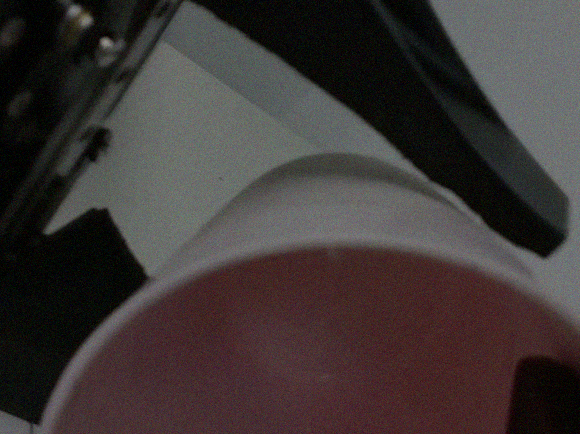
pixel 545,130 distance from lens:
68.4cm.
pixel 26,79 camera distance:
11.3cm.
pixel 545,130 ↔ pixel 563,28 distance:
9.0cm.
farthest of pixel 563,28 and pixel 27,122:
Pixel 563,28.
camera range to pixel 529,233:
12.2cm.
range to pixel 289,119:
99.0cm.
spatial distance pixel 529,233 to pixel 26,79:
7.9cm.
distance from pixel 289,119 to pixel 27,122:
87.6cm.
